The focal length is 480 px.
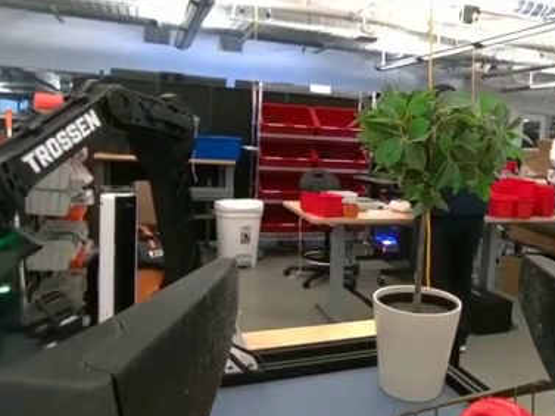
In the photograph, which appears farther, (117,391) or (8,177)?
(8,177)

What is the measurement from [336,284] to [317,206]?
585 mm

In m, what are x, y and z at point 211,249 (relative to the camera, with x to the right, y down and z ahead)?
(-0.563, 0.357, 4.268)

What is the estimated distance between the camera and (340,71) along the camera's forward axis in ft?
17.190

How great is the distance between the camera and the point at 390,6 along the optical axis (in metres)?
4.764

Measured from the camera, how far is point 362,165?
4565mm

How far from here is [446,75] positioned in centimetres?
523.2

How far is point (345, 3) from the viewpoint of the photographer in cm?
474.6

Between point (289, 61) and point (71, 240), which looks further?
point (289, 61)

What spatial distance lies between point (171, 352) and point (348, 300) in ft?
10.795

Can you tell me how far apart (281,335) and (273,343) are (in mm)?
34

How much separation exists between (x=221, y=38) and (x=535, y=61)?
3457 millimetres

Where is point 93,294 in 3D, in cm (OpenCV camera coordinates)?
(-99.3, 47.2, 273.6)

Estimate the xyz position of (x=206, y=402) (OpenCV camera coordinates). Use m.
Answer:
(-0.013, 0.035, 0.090)

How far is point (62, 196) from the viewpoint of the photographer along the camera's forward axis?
2.548 metres

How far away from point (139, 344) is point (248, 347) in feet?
2.484

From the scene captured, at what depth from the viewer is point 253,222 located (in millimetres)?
4024

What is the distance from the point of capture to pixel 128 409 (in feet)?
0.212

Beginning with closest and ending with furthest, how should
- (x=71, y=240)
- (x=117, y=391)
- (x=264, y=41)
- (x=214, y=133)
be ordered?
(x=117, y=391), (x=71, y=240), (x=214, y=133), (x=264, y=41)

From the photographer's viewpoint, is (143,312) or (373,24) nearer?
(143,312)

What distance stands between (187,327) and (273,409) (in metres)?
0.619

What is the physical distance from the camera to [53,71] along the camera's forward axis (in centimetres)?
495.7

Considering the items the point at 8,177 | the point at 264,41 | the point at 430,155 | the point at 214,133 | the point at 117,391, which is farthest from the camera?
the point at 264,41
